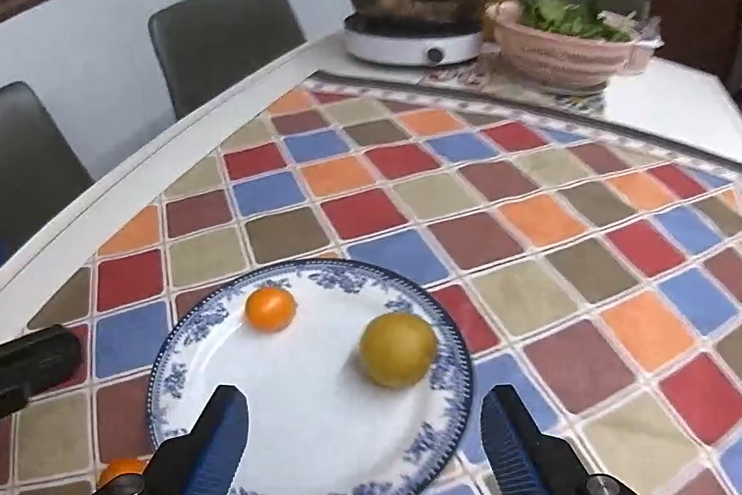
Q: What's the depth to the blue-and-white plate? Roughly is fine. Use a full sentence.
A: The depth of the blue-and-white plate is 269 millimeters.
Q: Estimate depth: the yellow-green fruit located at <397, 349>. Roughly is fine. Use a full sentence.
A: The distance from the camera to the yellow-green fruit located at <397, 349> is 276 millimeters.
Q: Width of the yellow-green fruit located at <397, 349> please. Roughly is fine. Use a full sentence.
A: The width of the yellow-green fruit located at <397, 349> is 45 millimeters.
Q: Please estimate how far the yellow-green fruit located at <397, 349> lies from the blue-and-white plate located at <342, 449>. Roughly is fine. Use a full sentence.
A: The actual distance between the yellow-green fruit located at <397, 349> and the blue-and-white plate located at <342, 449> is close to 70 millimeters.
